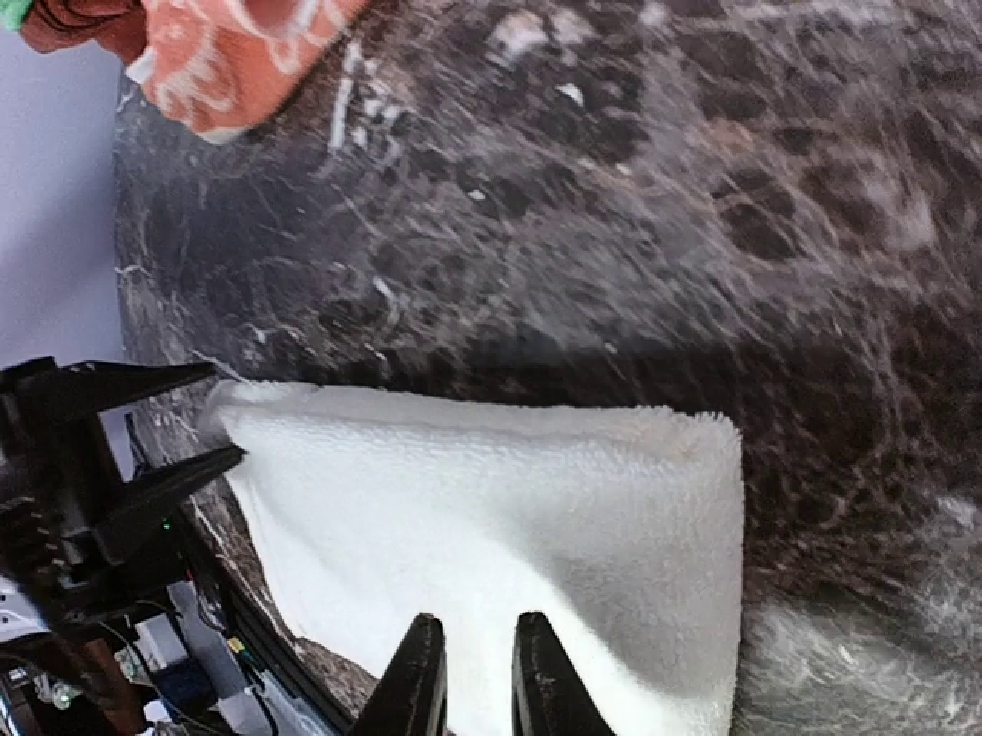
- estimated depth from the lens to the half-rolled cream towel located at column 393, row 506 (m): 0.162
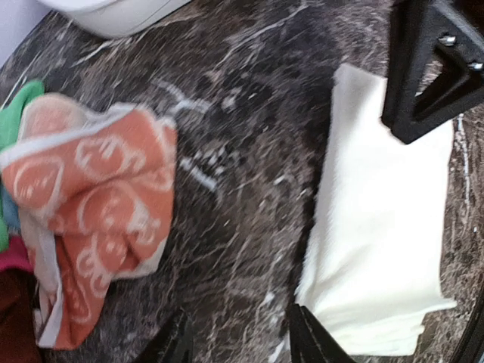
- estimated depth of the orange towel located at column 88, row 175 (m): 0.149
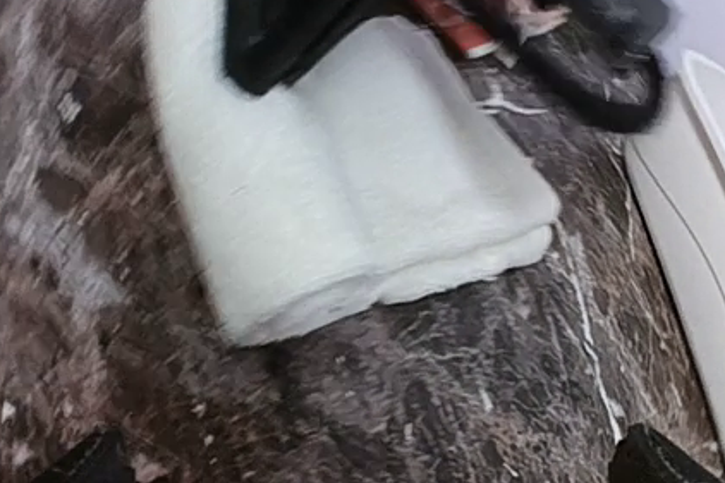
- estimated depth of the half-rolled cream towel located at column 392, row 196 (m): 0.213
